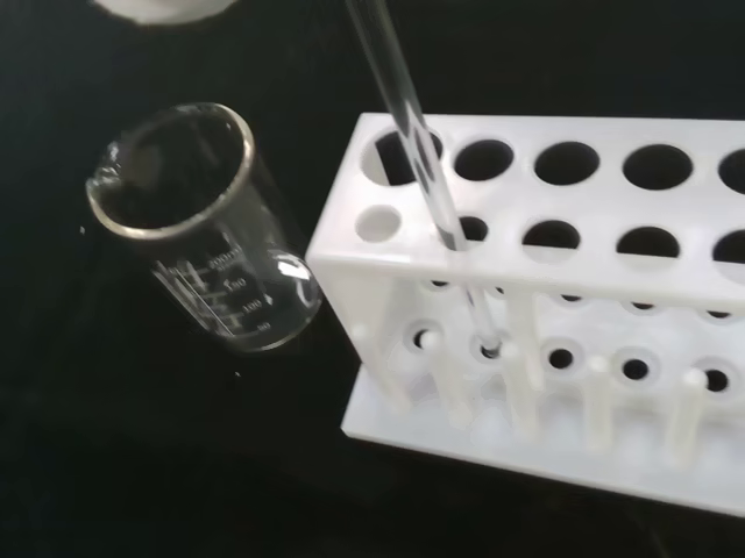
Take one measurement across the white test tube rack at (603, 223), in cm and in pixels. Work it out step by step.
Physical size: about 13.2 cm
Opposite edges: (524, 470), (531, 117)
Size in the image = sqrt((531 - 524)^2 + (470 - 117)^2) = 353 px
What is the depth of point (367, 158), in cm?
27.2
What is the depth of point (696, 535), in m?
0.246
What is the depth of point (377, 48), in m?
0.172
